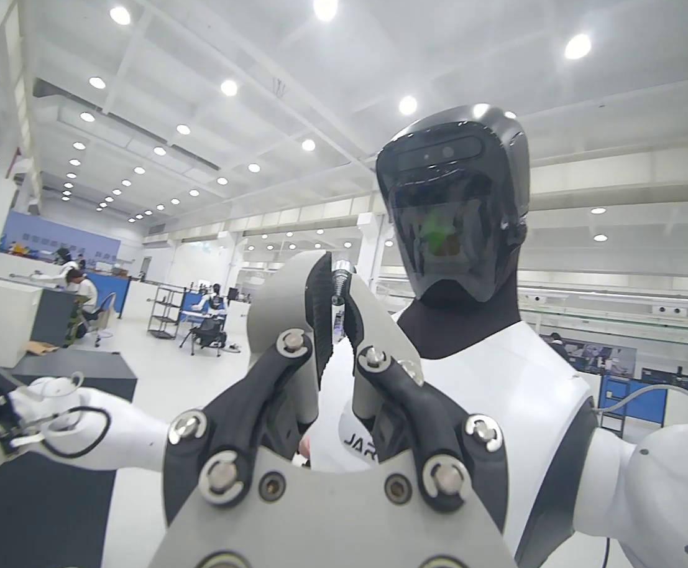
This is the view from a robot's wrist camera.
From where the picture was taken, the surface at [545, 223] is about 213.3 inches away.
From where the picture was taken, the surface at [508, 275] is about 14.3 inches away.
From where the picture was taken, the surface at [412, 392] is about 3.2 inches away.
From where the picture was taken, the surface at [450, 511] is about 2.2 inches away.
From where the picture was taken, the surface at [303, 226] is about 297.8 inches away.
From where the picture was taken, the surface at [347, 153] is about 218.9 inches away.
